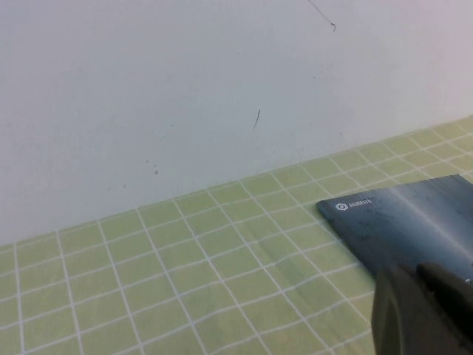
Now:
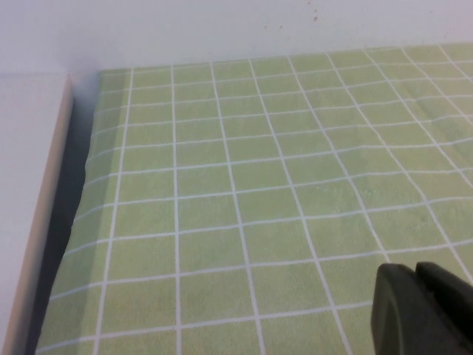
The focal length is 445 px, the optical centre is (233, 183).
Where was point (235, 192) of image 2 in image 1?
out of view
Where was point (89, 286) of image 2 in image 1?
out of view
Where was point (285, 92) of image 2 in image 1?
[138, 256]
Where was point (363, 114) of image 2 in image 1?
[215, 268]
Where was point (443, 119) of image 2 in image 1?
[284, 259]
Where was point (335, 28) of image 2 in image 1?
[177, 177]
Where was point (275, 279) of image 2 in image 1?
out of view
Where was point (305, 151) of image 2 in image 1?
[163, 330]
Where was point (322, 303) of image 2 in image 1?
out of view
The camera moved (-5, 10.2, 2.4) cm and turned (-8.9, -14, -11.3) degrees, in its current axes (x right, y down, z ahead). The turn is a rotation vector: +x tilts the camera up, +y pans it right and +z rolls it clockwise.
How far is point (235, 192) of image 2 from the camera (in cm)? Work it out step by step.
Match in image 1: out of view, so can't triangulate
Estimated depth ≈ 40.4 cm
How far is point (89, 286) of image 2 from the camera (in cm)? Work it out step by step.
Match in image 1: out of view, so can't triangulate
Estimated depth ≈ 32.8 cm
